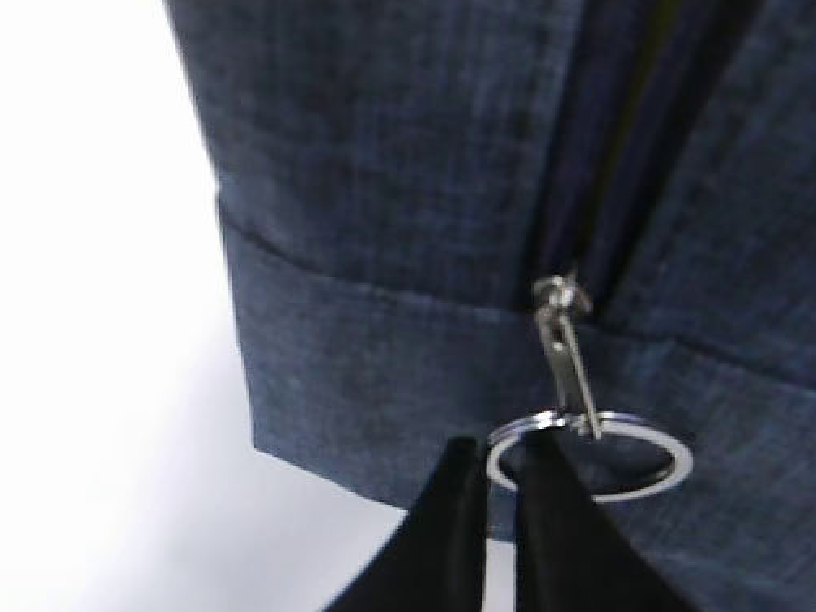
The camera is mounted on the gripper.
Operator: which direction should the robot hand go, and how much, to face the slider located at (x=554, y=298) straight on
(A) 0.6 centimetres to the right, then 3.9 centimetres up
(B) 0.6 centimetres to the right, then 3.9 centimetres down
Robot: (A)
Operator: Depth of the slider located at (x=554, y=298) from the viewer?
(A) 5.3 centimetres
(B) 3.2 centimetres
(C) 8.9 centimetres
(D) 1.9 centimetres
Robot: (C)
